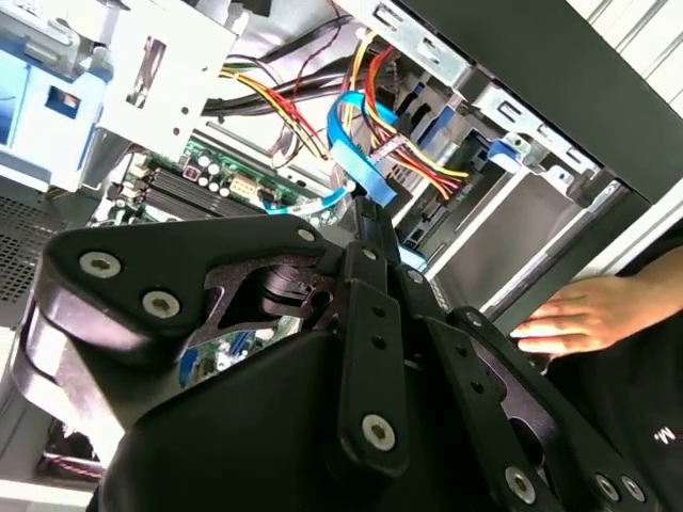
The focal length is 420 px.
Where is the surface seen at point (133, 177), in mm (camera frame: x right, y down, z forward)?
(-161, -60, 328)

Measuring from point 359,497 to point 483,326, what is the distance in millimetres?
72

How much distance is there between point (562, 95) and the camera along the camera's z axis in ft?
0.59

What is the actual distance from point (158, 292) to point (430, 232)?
18.7cm

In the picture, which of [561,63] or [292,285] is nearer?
[292,285]

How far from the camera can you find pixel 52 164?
0.568 ft

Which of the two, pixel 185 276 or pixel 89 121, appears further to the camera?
pixel 89 121

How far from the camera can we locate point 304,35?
304 mm

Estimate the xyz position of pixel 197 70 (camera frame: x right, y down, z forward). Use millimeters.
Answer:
(-56, -73, 166)

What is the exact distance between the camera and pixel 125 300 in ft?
0.22

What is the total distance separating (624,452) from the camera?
2.074ft

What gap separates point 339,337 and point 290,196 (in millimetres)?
289

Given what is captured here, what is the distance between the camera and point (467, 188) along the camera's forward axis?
213 mm

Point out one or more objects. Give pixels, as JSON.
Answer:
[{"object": "blue cable", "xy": [364, 169]}]

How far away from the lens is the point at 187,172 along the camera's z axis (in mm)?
336

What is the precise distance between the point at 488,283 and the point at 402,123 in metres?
0.12

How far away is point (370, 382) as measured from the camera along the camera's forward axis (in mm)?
72

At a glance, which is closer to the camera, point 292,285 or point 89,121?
point 292,285
